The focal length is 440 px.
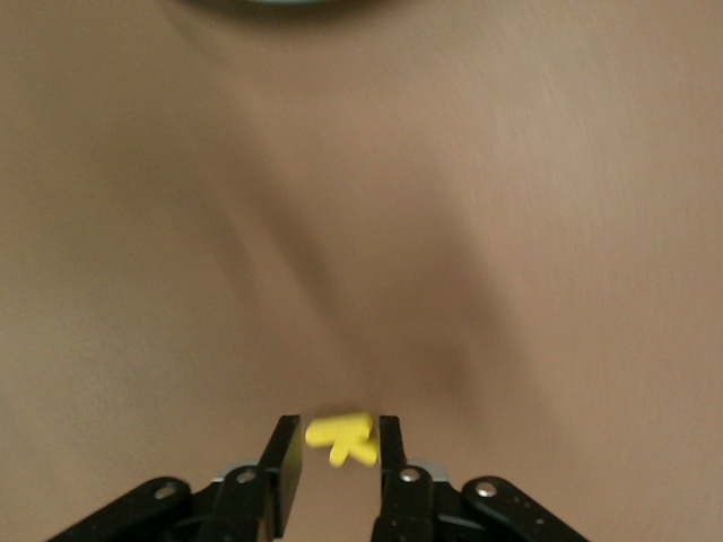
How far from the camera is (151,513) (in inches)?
3.95

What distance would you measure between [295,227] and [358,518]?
0.512 ft

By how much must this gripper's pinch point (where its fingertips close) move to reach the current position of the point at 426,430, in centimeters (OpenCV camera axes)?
(4.0, 1.3, 4.8)

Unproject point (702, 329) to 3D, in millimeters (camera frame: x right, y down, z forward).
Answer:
(140, 22, 180)

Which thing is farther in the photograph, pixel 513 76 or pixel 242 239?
pixel 242 239

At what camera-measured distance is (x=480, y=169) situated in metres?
0.183

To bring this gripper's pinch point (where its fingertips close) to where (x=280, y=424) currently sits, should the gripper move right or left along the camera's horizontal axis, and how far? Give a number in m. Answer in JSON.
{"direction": "left", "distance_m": 0.019}

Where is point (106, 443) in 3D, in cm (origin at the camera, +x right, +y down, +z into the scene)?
(-15.0, 9.7, 25.1)

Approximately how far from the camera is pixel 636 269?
18.0 cm

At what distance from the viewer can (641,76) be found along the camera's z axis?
16.6 cm

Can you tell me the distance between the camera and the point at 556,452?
0.202 metres

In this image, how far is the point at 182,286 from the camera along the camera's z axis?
0.726 feet

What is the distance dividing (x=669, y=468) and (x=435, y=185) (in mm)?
164

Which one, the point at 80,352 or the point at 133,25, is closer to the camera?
the point at 133,25

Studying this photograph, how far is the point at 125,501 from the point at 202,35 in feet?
0.606

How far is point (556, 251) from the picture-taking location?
7.26 inches

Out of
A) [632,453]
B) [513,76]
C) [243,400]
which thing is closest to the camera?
[513,76]

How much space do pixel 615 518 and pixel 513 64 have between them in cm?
20.9

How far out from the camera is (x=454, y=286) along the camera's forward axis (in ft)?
0.641

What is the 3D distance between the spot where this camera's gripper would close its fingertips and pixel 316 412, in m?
0.059

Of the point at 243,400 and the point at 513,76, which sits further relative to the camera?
the point at 243,400

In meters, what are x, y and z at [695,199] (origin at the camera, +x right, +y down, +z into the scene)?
(0.130, -0.030, 0.171)

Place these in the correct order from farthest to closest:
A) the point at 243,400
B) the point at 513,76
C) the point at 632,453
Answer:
the point at 243,400 > the point at 632,453 > the point at 513,76

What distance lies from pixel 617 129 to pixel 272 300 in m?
0.166

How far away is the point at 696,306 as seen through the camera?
7.03 inches

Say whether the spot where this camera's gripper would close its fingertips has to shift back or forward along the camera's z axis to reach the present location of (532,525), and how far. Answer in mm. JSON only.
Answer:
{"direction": "back", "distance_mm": 69}

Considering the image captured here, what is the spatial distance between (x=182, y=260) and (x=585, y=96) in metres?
0.195
